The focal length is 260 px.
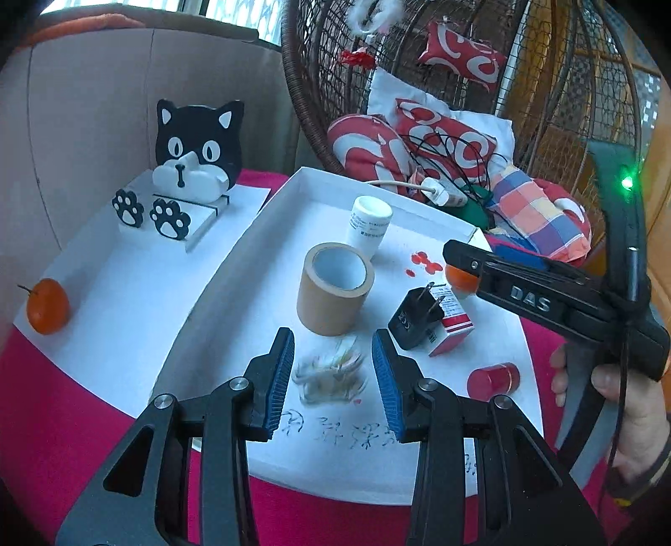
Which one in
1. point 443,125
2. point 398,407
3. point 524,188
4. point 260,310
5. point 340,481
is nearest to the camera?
point 398,407

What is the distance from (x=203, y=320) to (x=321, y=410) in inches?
3.68

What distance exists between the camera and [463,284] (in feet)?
0.655

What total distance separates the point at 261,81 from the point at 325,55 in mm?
255

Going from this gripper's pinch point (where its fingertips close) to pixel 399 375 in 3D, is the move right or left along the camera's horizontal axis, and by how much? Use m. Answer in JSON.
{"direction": "right", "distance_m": 0.024}

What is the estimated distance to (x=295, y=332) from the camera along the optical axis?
0.609ft

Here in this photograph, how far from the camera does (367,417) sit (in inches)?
5.92

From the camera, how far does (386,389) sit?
0.285 ft

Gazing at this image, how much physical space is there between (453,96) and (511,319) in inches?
37.45

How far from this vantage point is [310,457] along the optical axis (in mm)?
125

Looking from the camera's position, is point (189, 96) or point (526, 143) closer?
point (189, 96)

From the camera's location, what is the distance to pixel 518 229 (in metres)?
0.510

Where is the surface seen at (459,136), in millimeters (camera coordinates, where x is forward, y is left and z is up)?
(664, -406, 439)

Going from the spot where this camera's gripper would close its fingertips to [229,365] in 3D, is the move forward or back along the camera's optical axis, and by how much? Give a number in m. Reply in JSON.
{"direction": "forward", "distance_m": 0.024}

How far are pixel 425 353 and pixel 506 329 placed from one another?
0.094 m

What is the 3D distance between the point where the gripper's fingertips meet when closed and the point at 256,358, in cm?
4.7

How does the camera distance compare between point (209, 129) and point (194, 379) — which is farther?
point (209, 129)

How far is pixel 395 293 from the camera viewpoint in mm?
237

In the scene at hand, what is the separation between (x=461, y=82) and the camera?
2.232ft

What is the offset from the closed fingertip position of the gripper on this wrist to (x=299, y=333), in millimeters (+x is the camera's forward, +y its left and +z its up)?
(55, 23, -8)

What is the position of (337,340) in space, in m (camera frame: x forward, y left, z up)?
(0.189, -0.004, -0.049)

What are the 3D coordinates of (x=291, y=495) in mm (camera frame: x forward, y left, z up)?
(105, 23, -125)

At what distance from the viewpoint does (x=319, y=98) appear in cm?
46.0

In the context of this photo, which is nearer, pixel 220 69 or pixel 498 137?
pixel 220 69

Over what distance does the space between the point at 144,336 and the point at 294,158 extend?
1.020 metres

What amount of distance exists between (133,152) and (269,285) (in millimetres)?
281

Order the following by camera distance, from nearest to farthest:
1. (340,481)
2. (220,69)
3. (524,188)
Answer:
(340,481)
(220,69)
(524,188)
